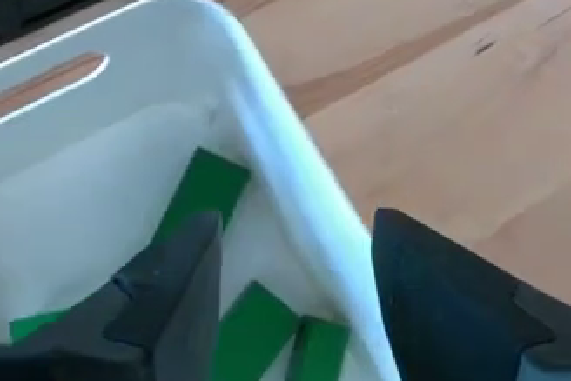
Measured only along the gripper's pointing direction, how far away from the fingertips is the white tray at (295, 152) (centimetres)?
7.2cm.

